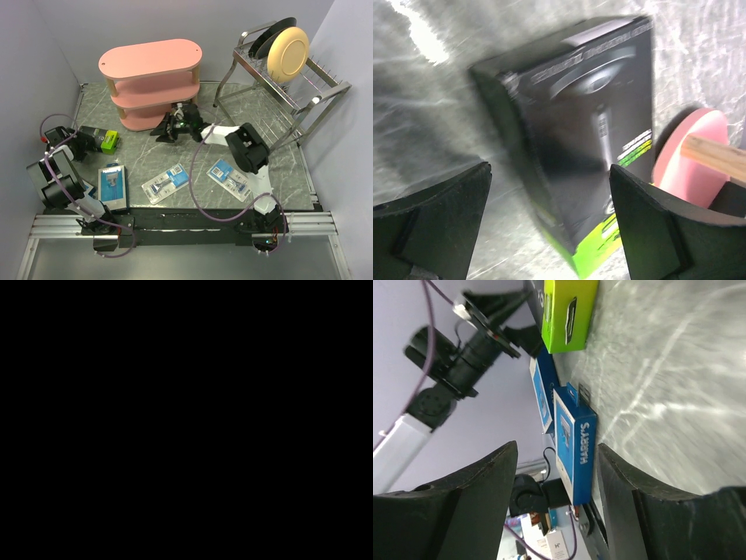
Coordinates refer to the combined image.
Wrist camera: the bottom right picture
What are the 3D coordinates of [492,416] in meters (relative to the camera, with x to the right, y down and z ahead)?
(-0.209, -0.008, 0.672)

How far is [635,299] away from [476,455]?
2.250 feet

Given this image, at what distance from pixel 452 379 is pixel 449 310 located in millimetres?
198

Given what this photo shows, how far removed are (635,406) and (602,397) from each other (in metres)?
0.08

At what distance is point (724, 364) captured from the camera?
0.14 meters

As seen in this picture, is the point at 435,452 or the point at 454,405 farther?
the point at 435,452

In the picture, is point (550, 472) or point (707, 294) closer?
point (707, 294)

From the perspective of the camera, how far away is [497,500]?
10.7 centimetres

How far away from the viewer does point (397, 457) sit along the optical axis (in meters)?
0.39

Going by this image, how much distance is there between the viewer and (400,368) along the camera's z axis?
1.768 ft

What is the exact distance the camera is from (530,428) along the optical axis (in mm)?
746

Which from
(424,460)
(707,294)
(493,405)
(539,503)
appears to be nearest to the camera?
(707,294)

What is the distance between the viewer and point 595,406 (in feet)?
1.11

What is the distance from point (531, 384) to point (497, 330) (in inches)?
11.80

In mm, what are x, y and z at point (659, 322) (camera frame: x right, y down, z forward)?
(77, -78, 182)

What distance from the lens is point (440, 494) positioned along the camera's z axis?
64mm

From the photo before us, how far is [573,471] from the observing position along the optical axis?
0.38 meters
